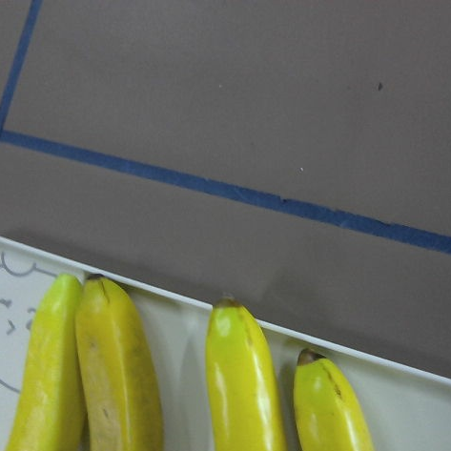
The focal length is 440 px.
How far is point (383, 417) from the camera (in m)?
0.252
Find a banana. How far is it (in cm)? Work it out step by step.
Position in the image: (331, 423)
Edge pixels: (295, 416), (357, 398)
Span in the image = sqrt((357 - 295)**2 + (416 - 398)**2) = 65 px
Actual span ~ 3.5 cm
Distance = focal length * actual span / span in the image = 440 * 3.5 / 65 = 23.7 cm
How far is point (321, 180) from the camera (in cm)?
27.9
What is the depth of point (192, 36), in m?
0.313
